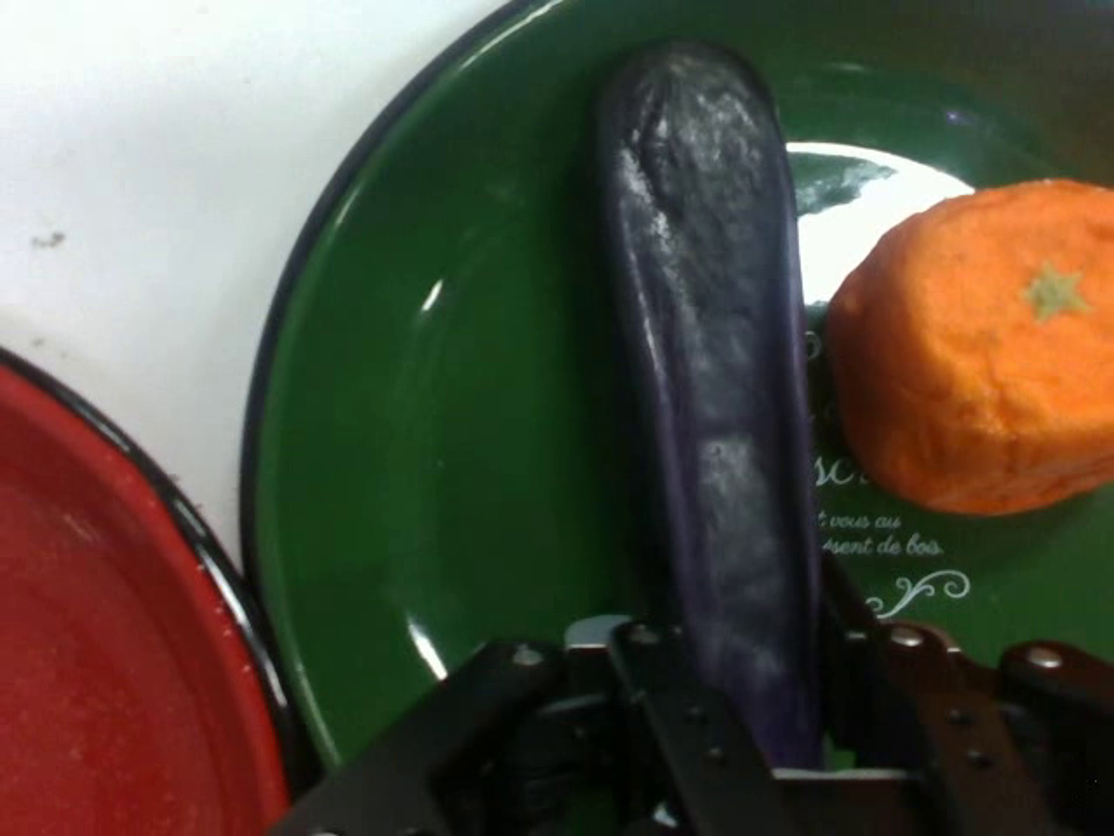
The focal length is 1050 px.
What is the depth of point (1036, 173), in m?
0.225
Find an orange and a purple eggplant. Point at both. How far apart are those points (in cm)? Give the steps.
Orange: pixel (984, 340), depth ~ 17.5 cm
Purple eggplant: pixel (714, 366), depth ~ 16.6 cm
Offset in the image plane ~ 4.6 cm
Depth offset = 17.5 - 16.6 = 0.9 cm
Distance = sqrt(offset in the image plane**2 + depth offset**2) = sqrt(4.6**2 + 0.9**2) = 4.7 cm
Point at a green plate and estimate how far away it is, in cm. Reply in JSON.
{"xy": [436, 399], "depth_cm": 22.7}
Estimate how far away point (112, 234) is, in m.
0.243
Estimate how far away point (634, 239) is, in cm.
16.9
